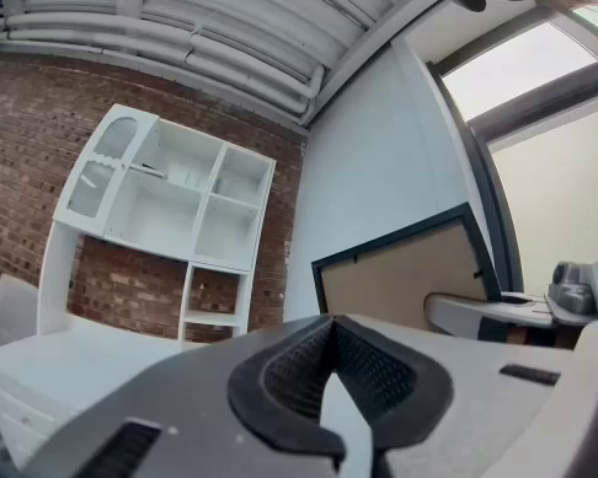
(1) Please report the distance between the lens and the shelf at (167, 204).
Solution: Roughly 98.1 cm.
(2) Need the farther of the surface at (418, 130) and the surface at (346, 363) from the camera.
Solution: The surface at (418, 130).
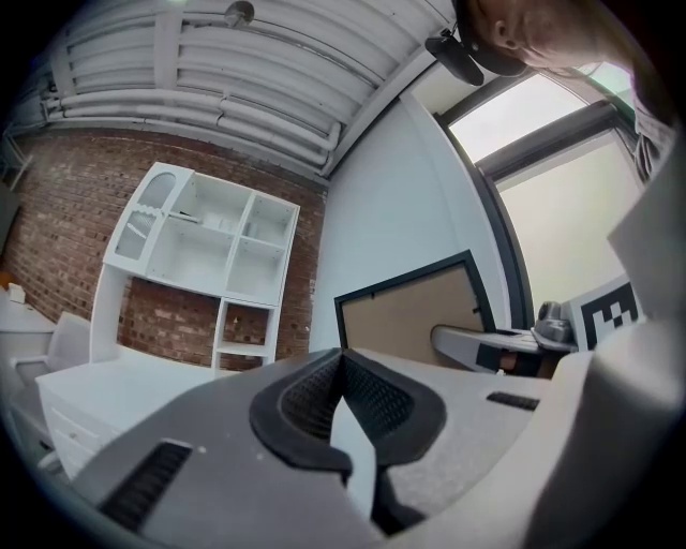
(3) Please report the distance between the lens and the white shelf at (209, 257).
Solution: Roughly 84.7 cm.
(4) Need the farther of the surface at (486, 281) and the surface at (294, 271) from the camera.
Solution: The surface at (294, 271).
